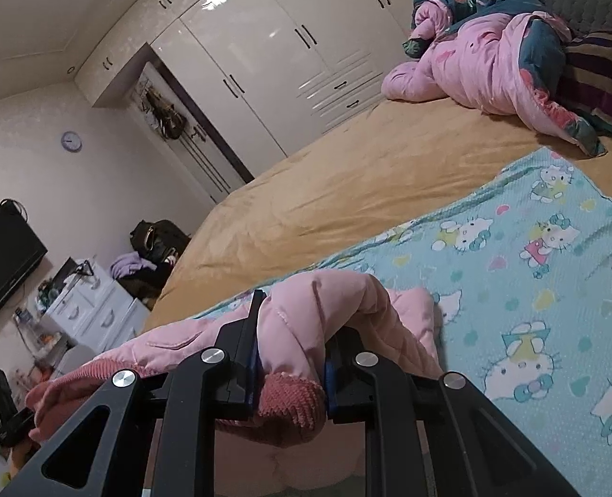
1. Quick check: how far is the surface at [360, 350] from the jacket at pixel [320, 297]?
about 0.02 m
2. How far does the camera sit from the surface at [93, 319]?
about 1.41 m
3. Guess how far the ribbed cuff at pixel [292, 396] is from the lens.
about 0.07 m
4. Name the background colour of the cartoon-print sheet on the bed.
Light blue
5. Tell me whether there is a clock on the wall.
Yes, there is a round clock on the wall.
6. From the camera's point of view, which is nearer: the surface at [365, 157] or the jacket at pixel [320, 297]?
the jacket at pixel [320, 297]
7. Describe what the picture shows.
Black gripper jaws are at a pink garment with ribbed trim over a bed with a tan cover and a cartoon cat-print sheet, in a bedroom with glossy white cupboards.
